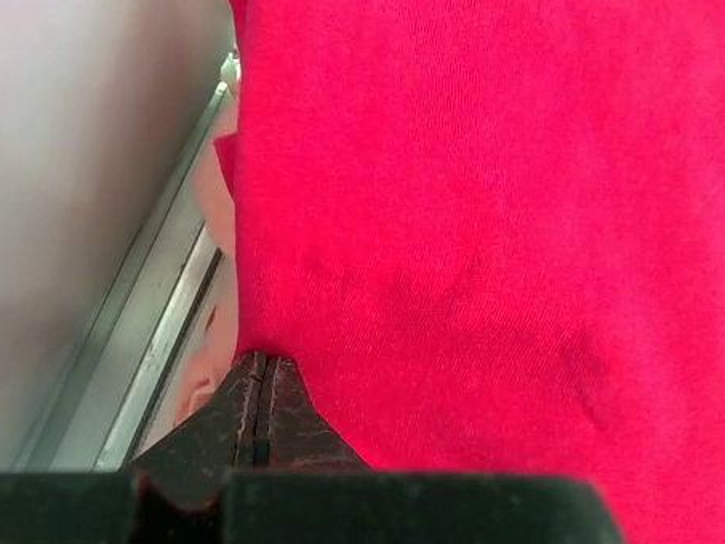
I want to know how far the spot at <440, 432> is from the camera. Use a full sentence. -> Measured from the camera, the spot at <440, 432> is 158 mm away.
What's the z-distance of the spot at <631, 360> from the camera? Use a full sentence. -> The depth of the spot at <631, 360> is 173 mm.
What distance is there between the spot at <463, 416> and the spot at <255, 445>? Use a full sentence. -> The actual distance between the spot at <463, 416> and the spot at <255, 445> is close to 82 mm.
In this image, is the spot at <463, 416> over 110 mm away from the camera? Answer yes or no. -> yes
Estimate the distance that separates the spot at <445, 420> and the spot at <440, 432>. Use a full sentence. -> In the real scene, the spot at <445, 420> and the spot at <440, 432> are separated by 3 mm, point to point.
How much distance separates the camera from the spot at <255, 445>? Use a full sentence. -> Seen from the camera, the spot at <255, 445> lies at a depth of 90 mm.
Please estimate how far the spot at <304, 168> lies from the spot at <328, 268>. Use a full sentence. -> The spot at <304, 168> and the spot at <328, 268> are 27 mm apart.
How much distance separates the camera from the spot at <328, 268>? Use a full sentence. -> Along the camera's viewing axis, the spot at <328, 268> is 157 mm out.
